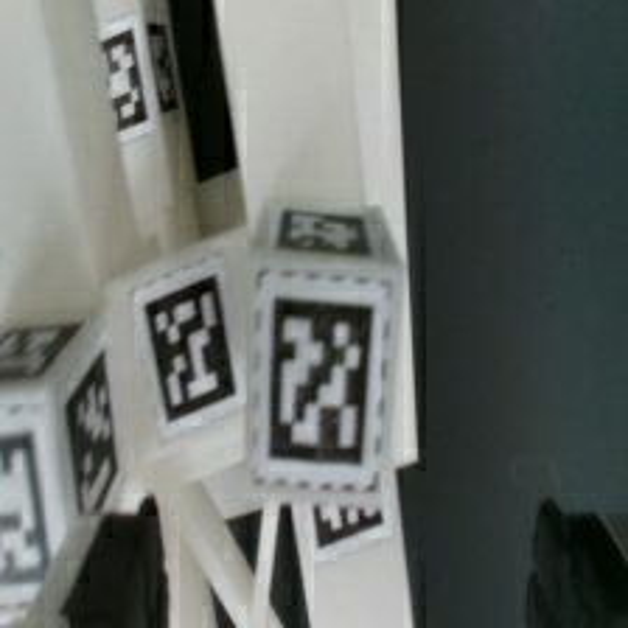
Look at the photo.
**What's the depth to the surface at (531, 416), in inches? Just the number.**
9.3

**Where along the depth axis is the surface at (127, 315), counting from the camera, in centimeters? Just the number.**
11.9

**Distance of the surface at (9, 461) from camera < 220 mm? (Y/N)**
Y

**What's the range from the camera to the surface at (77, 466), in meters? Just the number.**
0.100

